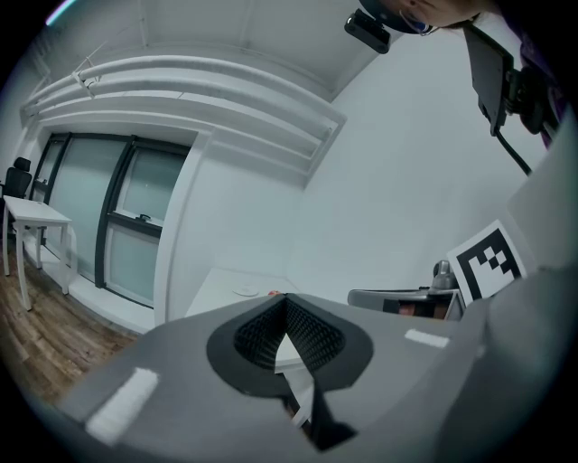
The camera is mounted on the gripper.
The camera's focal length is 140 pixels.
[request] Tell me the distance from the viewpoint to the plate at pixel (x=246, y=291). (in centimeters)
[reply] About 67.8 cm
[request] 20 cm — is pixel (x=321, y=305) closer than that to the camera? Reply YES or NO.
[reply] YES
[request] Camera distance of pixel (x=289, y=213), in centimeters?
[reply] About 119.4 cm
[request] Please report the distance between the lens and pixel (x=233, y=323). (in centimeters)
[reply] About 6.4 cm
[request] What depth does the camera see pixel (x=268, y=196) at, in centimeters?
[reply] About 113.2 cm
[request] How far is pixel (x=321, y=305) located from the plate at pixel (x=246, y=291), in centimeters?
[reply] About 69.7 cm
